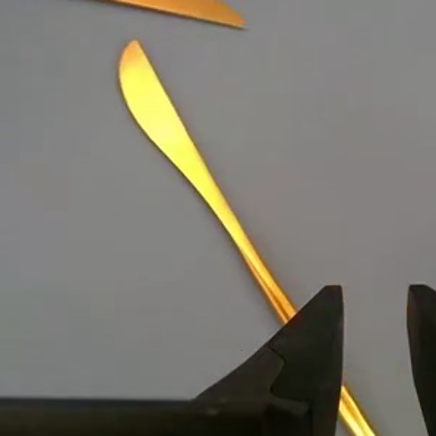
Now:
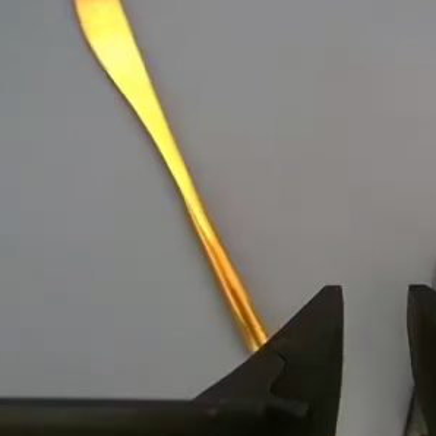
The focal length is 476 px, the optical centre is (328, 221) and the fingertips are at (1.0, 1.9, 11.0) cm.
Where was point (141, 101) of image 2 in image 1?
[185, 163]
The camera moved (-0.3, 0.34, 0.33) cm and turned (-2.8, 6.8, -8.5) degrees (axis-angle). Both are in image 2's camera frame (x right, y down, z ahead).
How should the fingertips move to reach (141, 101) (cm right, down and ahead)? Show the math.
Match in image 1: (185, 163)
Lens distortion: small
With the camera's turn undone = (185, 163) rotated by (2.8, -6.8, 8.5) degrees = (132, 110)
Parallax in x = 132 - 141 = -9 px, too small to triangulate
Estimated depth ~ 16.5 cm
Right of the camera = (x - centre x) * depth / focal length = (141 - 328) * 16.5 / 476 = -6.5 cm
Down from the camera = (y - centre y) * depth / focal length = (101 - 221) * 16.5 / 476 = -4.2 cm
From the fingertips = (right, down, depth) - fingertips = (-6.5, -4.2, 16.5) - (1.0, 1.9, 11.0) = (-7.5, -6.1, 5.5) cm
Would closing now pinch that exact spot? no
